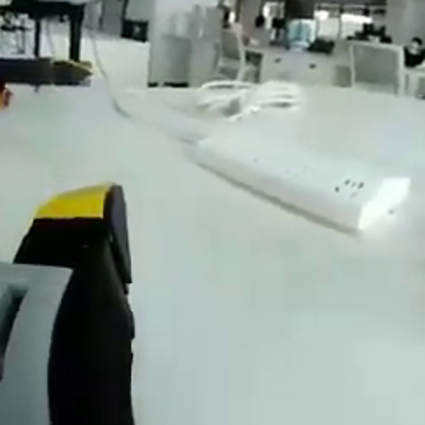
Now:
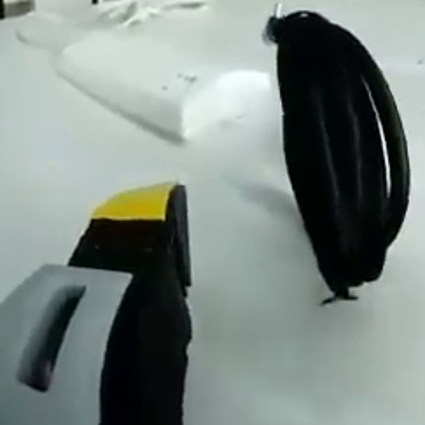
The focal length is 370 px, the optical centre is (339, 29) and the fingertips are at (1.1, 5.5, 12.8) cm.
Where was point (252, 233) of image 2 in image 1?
out of view
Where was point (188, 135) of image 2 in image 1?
[361, 227]
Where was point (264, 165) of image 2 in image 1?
out of view
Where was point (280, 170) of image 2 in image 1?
out of view
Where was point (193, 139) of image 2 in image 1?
[365, 229]
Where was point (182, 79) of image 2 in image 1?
[351, 184]
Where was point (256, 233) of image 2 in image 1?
out of view
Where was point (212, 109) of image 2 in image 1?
[377, 207]
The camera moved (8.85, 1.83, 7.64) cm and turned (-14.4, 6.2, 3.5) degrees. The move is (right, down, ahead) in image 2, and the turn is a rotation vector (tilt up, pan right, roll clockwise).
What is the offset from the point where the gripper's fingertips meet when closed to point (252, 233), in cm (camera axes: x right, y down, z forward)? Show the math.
In image 1: out of view, so can't triangulate
Depth ≈ 14.5 cm
Right of the camera ≈ -3.9 cm
Down from the camera ≈ 9.2 cm
Offset = (right, down, depth) − fingertips = (-3.9, 9.2, 14.5) − (1.1, 5.5, 12.8) = (-5.0, 3.7, 1.7) cm
Would the fingertips close on that exact spot? no
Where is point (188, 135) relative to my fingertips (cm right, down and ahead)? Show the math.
In image 1: (361, 227)
Lens distortion: too large to triangulate
Depth ≈ 21.0 cm
Right of the camera ≈ -9.4 cm
Down from the camera ≈ 6.6 cm
Offset = (right, down, depth) − fingertips = (-9.4, 6.6, 21.0) − (1.1, 5.5, 12.8) = (-10.5, 1.1, 8.2) cm
Would the fingertips close on that exact spot? no
